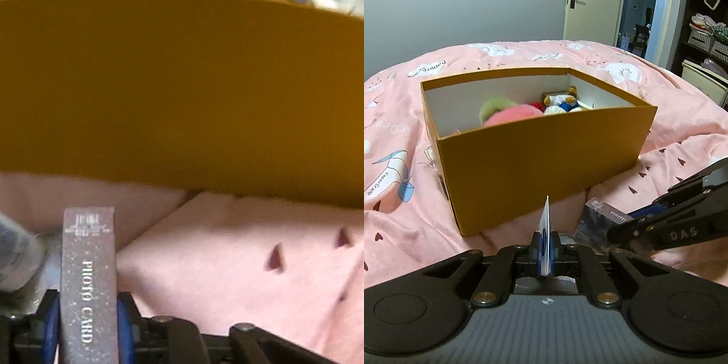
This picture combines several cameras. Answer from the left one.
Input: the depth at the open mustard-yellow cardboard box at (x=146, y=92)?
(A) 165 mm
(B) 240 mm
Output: (A)
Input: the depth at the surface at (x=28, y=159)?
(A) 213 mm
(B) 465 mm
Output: (A)
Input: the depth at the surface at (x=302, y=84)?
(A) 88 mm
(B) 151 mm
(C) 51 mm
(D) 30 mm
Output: (B)
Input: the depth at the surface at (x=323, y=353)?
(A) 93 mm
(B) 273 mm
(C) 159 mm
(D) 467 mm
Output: (C)
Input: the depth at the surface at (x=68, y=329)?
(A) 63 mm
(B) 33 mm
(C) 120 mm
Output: (C)
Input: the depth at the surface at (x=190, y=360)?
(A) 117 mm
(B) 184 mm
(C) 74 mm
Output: (C)
